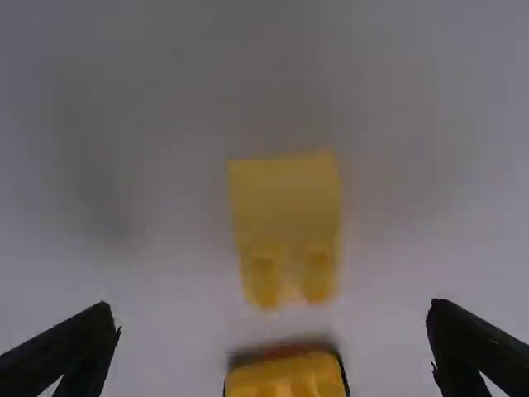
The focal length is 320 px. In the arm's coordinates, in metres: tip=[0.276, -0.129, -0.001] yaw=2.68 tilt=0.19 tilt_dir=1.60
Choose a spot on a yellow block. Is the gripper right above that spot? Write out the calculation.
Yellow block: at (285, 223)
Where the gripper would land: (265, 246)
Gap right in the image: about 0.006 m
Gap up in the image: about 0.017 m
Image right, in the arm's axes = (cos(yaw), sin(yaw)) = (cos(2.68), sin(2.68)) = (-0.895, 0.445)
Image up, in the arm's axes = (-sin(yaw), cos(yaw)) = (-0.445, -0.895)
Move = gap right * image right + gap up * image up = 0.006 * (-0.895, 0.445) + 0.017 * (-0.445, -0.895) = (-0.013, -0.013) m
Goal = tip + move = (0.276, -0.129) + (-0.013, -0.013) = (0.263, -0.142) m
Length of the move = sqrt((-0.013)^2 + (-0.013)^2) = 0.018 m
Lined up (within 0.02 m)? 0.018 < 0.02, so yes
